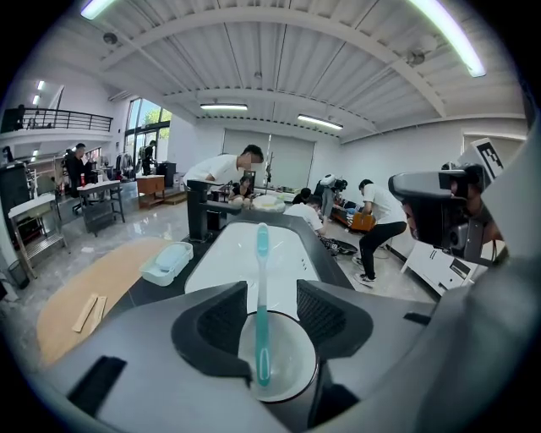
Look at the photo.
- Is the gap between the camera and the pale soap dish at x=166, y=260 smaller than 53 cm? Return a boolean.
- True
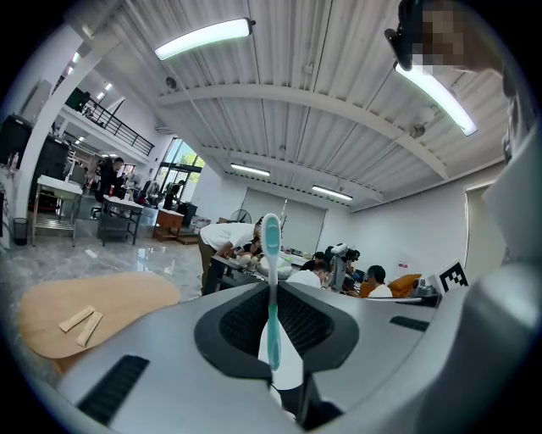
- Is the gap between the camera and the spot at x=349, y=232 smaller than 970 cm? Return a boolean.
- True
